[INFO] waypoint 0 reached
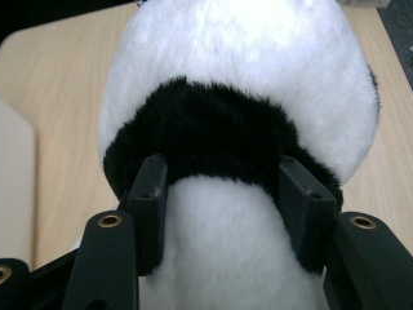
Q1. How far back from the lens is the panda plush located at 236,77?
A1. I'd say 8.2 centimetres.

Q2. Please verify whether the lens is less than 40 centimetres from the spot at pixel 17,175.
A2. Yes

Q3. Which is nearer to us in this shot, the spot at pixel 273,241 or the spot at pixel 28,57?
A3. The spot at pixel 273,241 is in front.

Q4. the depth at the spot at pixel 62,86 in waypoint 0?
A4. It's about 39.5 centimetres away.

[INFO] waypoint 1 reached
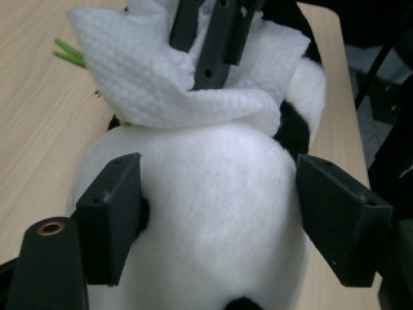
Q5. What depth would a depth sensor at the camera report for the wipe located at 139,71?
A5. Close to 10.0 centimetres.

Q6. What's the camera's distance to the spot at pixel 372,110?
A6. I'd say 131.8 centimetres.

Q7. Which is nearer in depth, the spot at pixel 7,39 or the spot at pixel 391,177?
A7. Going with the spot at pixel 7,39.

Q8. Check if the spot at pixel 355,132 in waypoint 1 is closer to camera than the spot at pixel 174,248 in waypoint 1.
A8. No

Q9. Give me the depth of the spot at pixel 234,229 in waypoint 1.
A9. Around 10.0 centimetres.

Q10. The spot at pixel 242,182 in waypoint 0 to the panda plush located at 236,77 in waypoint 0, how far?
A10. Somewhere around 3.1 centimetres.

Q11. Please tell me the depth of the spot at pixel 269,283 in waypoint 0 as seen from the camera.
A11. 7.1 centimetres, roughly.

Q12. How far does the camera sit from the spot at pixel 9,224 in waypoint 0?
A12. Depth: 24.5 centimetres.

